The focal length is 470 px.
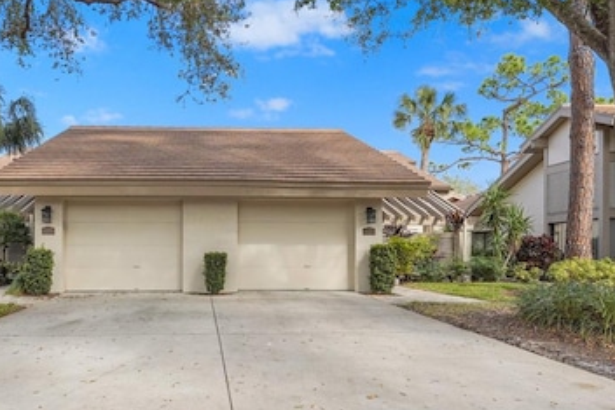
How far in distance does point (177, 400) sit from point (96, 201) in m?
8.90

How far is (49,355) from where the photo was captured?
515 centimetres

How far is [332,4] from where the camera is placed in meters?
9.53

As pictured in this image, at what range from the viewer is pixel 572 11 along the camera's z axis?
8.34 metres

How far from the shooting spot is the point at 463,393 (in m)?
4.66

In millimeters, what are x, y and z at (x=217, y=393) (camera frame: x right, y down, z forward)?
(-837, 1753, 4146)

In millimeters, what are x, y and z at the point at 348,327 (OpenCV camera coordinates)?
(611, 1998, 7731)

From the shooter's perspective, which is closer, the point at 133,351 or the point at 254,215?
the point at 133,351

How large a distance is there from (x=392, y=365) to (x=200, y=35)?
9146 mm

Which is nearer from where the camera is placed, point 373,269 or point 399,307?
point 399,307

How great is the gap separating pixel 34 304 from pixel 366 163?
9.20m

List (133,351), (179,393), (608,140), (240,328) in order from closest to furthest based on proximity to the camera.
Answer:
(179,393) < (133,351) < (240,328) < (608,140)

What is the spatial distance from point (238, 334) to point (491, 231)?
14.4 meters

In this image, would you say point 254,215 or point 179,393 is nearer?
point 179,393

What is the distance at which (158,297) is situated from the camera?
1072 centimetres

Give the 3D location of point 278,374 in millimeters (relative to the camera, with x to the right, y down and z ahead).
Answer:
(-321, 1804, 4883)

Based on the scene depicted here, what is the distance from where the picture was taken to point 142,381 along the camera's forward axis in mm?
4368

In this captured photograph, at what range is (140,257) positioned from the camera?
1175 centimetres

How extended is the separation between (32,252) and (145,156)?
3.93m

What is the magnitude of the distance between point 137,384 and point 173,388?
39 cm

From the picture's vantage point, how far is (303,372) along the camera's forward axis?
500 cm

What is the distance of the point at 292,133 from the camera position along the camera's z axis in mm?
16189

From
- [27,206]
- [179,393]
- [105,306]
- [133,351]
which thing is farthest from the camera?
[27,206]
